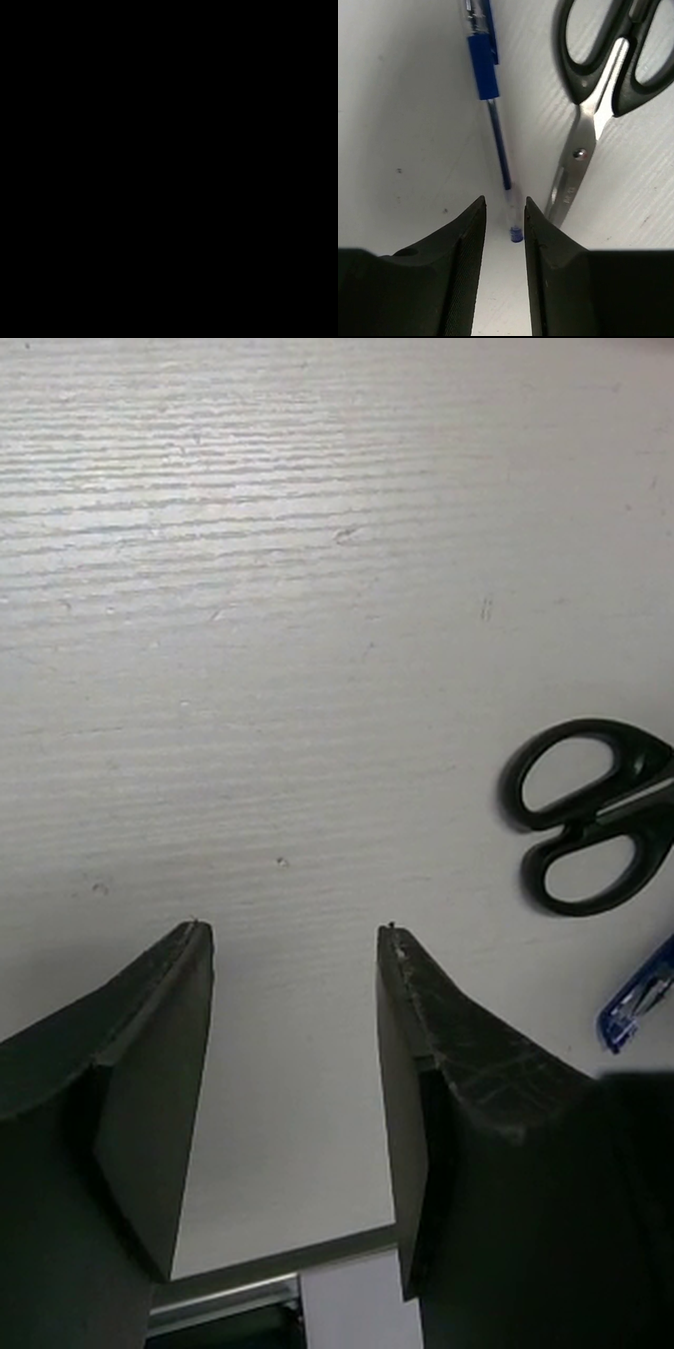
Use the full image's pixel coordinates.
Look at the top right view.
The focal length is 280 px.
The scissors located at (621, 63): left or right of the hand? Right.
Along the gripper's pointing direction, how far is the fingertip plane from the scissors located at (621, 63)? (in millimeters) About 41 millimeters.
